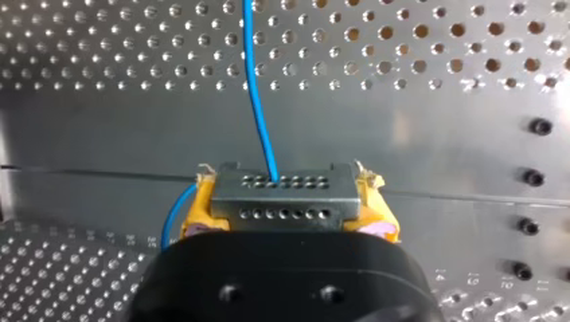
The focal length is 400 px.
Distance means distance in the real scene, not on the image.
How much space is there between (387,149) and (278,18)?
110 mm

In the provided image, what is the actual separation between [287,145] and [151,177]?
114mm

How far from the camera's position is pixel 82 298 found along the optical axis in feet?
1.20

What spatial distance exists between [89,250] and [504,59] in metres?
0.34

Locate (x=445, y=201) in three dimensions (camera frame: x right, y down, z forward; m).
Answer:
(0.103, 0.023, 0.257)

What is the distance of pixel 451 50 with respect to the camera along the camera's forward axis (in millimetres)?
236

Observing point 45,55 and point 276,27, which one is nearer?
point 276,27

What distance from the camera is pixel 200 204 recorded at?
0.12 meters

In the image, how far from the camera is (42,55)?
1.032 feet

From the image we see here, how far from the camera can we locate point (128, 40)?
293mm

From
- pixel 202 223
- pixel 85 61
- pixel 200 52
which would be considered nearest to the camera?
pixel 202 223

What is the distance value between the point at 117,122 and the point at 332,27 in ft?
0.58

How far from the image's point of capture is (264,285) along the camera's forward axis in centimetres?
7.5

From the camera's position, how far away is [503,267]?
0.26 m

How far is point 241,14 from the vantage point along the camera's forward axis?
0.27 m

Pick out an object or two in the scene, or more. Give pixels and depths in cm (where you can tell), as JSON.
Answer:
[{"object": "blue cable", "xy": [257, 101]}, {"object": "perforated table", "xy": [417, 134], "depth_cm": 25.2}, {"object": "metal connector", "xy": [282, 192], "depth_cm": 11.6}]

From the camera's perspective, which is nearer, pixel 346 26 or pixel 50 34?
pixel 346 26

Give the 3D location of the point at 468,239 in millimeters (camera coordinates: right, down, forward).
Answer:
(118, 47, 258)
